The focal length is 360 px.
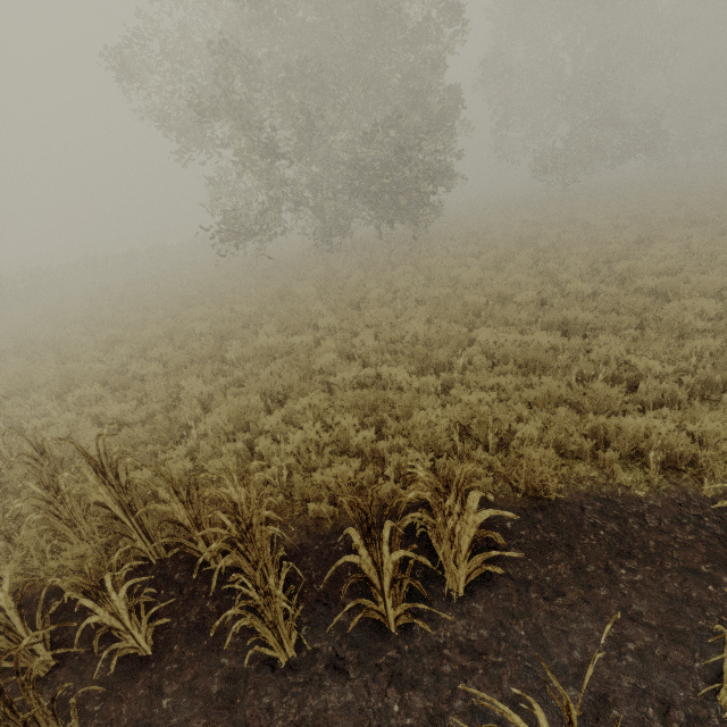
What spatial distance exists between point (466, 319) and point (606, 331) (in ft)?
9.65

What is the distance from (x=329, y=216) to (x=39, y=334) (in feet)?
44.6

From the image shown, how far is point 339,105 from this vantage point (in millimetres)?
15461

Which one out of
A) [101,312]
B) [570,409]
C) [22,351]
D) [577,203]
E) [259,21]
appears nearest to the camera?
[570,409]

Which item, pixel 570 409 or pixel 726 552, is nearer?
pixel 726 552

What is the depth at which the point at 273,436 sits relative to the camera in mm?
6414

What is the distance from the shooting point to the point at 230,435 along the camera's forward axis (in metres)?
6.24

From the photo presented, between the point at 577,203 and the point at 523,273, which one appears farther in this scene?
the point at 577,203

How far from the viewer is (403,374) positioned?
6.88 meters

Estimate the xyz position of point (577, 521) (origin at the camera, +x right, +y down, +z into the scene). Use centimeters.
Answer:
(246, 182, 417)

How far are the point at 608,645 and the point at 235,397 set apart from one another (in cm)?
698

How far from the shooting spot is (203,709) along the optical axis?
3135 mm

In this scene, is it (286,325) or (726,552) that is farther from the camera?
(286,325)

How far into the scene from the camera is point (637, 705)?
9.11 feet

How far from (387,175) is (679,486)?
15145 millimetres

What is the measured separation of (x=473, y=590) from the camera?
368cm

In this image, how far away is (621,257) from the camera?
11688 millimetres

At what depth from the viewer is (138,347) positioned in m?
10.2

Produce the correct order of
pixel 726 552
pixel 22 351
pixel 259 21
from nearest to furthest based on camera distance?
pixel 726 552
pixel 22 351
pixel 259 21

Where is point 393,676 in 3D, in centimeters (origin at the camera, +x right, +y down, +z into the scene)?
(26, 271, 315)

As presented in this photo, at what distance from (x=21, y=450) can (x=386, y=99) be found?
1920 centimetres

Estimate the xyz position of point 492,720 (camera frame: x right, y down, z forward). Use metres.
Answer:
(1.00, 2.77, 2.82)
